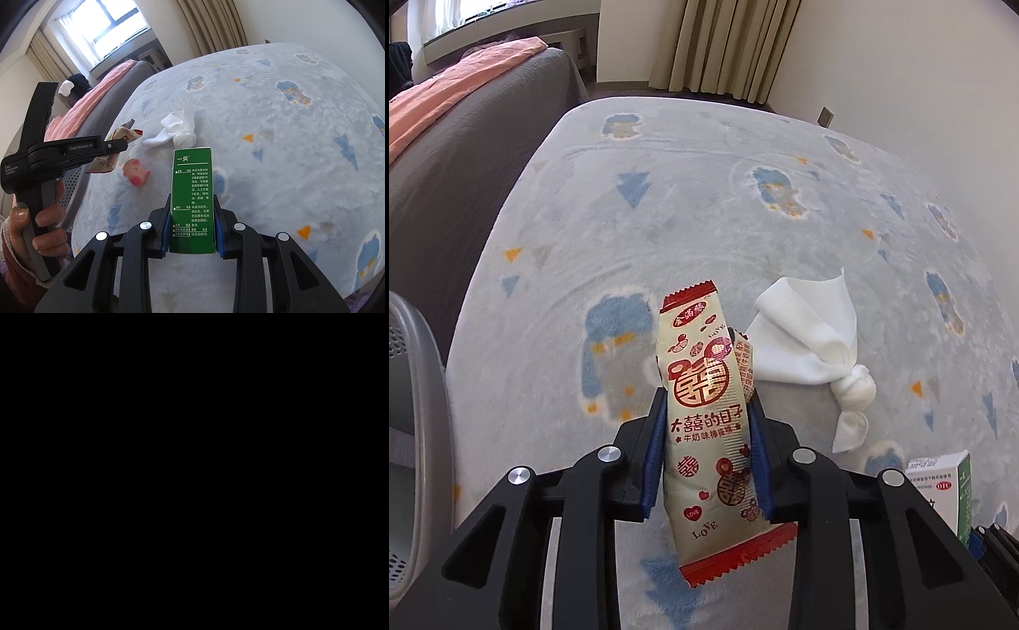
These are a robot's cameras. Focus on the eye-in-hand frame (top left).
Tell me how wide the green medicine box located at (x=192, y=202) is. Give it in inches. Approximately 1.1 in
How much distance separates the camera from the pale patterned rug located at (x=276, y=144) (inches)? Approximately 6.3 in
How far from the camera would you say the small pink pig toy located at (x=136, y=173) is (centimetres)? Approximately 18.9 cm
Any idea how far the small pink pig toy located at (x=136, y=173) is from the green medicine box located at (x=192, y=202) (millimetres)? Approximately 122 mm
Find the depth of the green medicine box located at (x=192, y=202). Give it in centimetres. Approximately 9.5 cm
